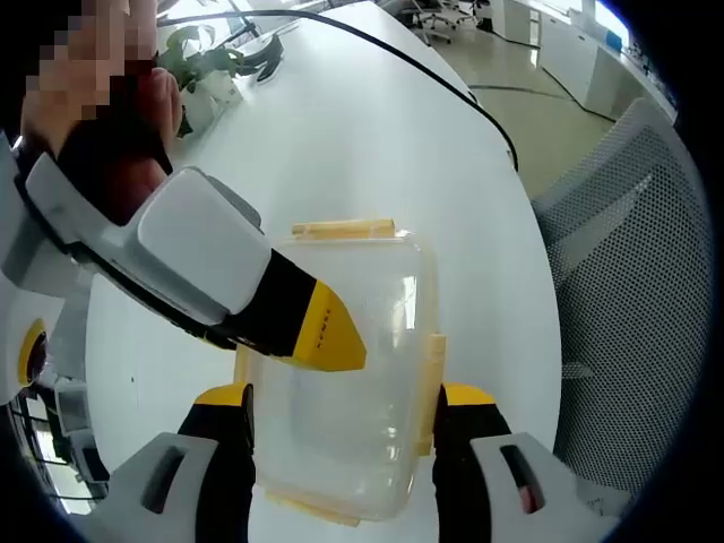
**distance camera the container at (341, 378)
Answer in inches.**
around 7 inches

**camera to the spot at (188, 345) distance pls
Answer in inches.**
around 9 inches

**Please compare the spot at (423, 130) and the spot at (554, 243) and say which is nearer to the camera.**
the spot at (554, 243)

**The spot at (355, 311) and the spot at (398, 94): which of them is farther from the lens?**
the spot at (398, 94)

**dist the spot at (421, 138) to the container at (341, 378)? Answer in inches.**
around 10 inches

